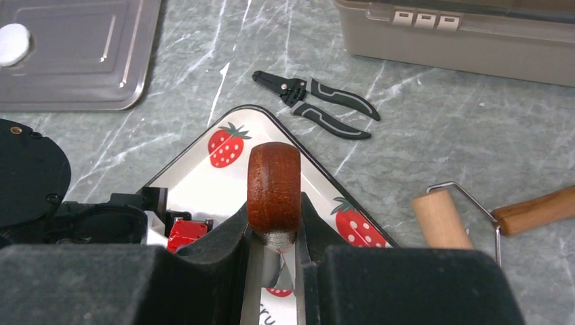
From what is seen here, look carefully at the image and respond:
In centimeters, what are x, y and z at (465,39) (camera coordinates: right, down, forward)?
(17.1, -12.0, 28.8)

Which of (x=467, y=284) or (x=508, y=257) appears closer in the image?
(x=467, y=284)

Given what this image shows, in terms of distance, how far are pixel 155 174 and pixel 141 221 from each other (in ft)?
0.69

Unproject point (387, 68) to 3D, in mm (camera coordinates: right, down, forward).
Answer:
(123, -121, 380)

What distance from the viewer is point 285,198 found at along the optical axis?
86 mm

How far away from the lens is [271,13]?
42.8 cm

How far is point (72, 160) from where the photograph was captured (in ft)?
1.39

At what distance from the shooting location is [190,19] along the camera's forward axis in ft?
1.47

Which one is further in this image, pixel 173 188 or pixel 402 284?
pixel 173 188

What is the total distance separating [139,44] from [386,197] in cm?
42.5

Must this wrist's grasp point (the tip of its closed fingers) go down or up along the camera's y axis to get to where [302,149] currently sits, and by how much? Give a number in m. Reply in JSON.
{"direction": "up", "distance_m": 0.033}

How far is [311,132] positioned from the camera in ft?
1.23

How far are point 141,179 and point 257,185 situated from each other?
367mm

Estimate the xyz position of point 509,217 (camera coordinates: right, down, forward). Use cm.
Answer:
(21.5, 5.6, 28.9)

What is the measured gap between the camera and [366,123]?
0.37 meters

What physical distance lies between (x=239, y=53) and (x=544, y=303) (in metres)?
0.46

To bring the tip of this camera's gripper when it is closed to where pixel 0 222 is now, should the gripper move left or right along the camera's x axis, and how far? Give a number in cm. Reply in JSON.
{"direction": "left", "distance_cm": 11.2}

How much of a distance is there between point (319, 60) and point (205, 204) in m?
0.24

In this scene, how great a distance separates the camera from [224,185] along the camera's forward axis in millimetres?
374

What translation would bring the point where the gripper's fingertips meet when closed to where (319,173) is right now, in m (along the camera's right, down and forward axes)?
(0.038, -0.003, 0.210)

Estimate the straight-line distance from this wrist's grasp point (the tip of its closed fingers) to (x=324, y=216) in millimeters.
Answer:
206

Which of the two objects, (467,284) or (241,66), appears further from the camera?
(241,66)

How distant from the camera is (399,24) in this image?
0.898ft

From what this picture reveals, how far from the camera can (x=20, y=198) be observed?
4.94 inches

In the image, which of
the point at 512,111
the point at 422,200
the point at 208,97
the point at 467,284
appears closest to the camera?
the point at 467,284

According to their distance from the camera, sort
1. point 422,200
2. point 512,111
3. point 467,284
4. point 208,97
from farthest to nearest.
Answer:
point 208,97 → point 512,111 → point 422,200 → point 467,284

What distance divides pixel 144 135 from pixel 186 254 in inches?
15.45
